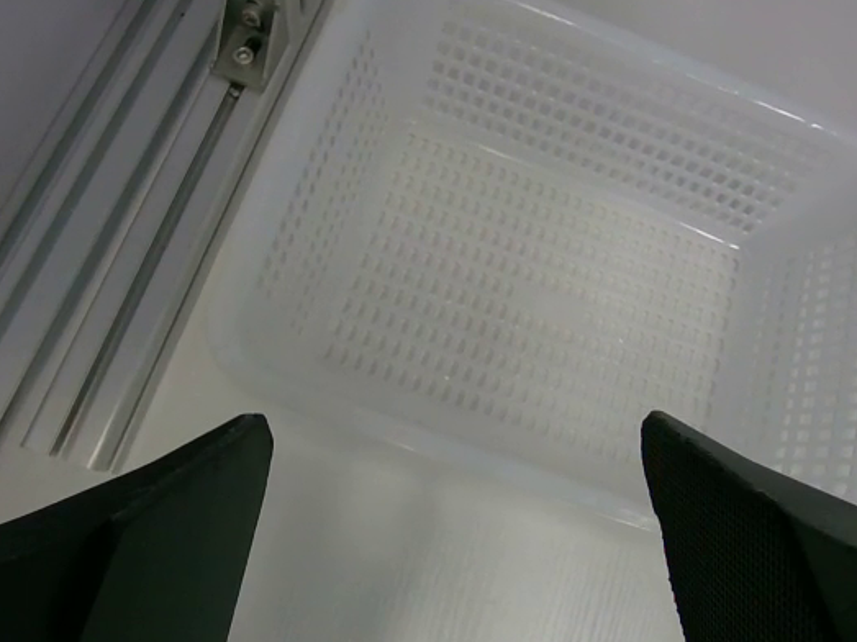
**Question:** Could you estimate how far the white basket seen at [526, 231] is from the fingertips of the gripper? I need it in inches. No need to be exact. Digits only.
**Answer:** 12

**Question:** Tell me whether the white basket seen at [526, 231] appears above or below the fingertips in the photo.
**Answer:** above

